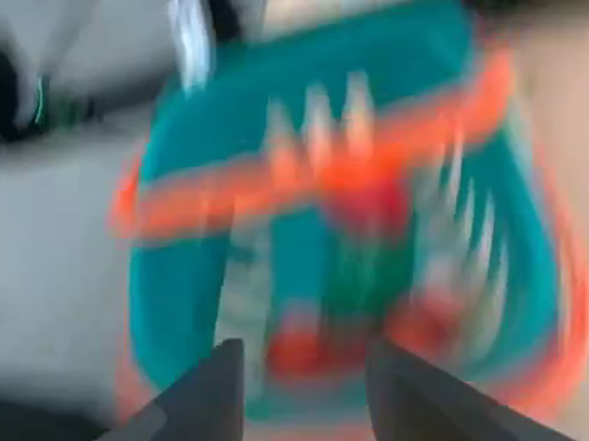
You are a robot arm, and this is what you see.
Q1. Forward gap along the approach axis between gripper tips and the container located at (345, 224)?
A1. Around 15.6cm forward.

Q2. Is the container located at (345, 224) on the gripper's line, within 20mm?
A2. Nope

